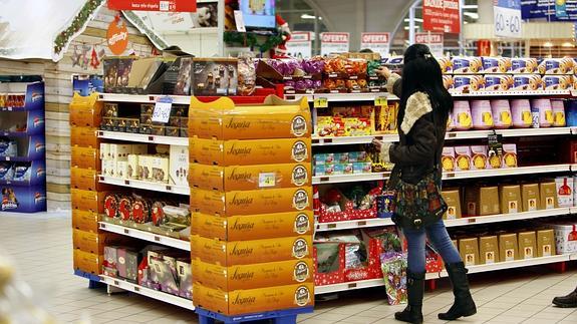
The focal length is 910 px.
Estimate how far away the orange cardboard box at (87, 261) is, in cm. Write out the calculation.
Endpoints: (73, 258), (102, 266)
True size ~ 22.3 cm
Size in pixels = sqrt((102 - 73)**2 + (266 - 258)**2) = 30 px
Distance from the camera = focal length * true size / size in pixels = 910 * 22.3 / 30 = 676.4 cm
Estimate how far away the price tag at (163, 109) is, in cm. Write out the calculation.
Endpoints: (165, 95), (159, 122)
True size ~ 17.6 cm
Size in pixels = sqrt((165 - 159)**2 + (122 - 95)**2) = 28 px
Distance from the camera = focal length * true size / size in pixels = 910 * 17.6 / 28 = 572.0 cm
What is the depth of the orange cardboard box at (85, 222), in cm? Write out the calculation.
Endpoints: (71, 219), (99, 219)
True size ~ 20.8 cm
Size in pixels = 99 - 71 = 28 px
Distance from the camera = focal length * true size / size in pixels = 910 * 20.8 / 28 = 676.0 cm
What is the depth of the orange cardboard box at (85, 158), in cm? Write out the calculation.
Endpoints: (70, 158), (99, 158)
True size ~ 21.3 cm
Size in pixels = 99 - 70 = 29 px
Distance from the camera = focal length * true size / size in pixels = 910 * 21.3 / 29 = 668.4 cm
